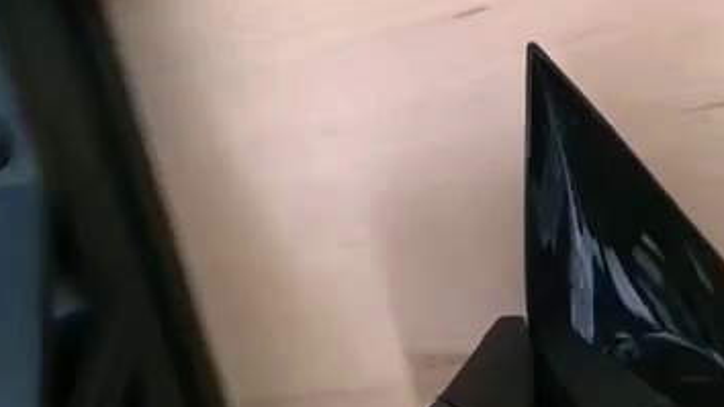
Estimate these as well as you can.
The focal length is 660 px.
### Tell me the distance from the viewpoint to the spot at (602,35).
10.4 centimetres

### depth of the spot at (11,80)
11.8 centimetres

### In this image, is the spot at (328,256) over 19 centimetres away from the camera? True or false?
false

### Distance of the spot at (651,3) from the lens?
10.0 centimetres

### Find the distance between the spot at (463,164) and the spot at (11,80).
7.5 centimetres

### Say the depth of the spot at (383,25).
11.8 centimetres

### Let me know the depth of the spot at (463,164).
11.7 centimetres

### Can you tell how far the spot at (223,113) is from the camera?
13.3 centimetres

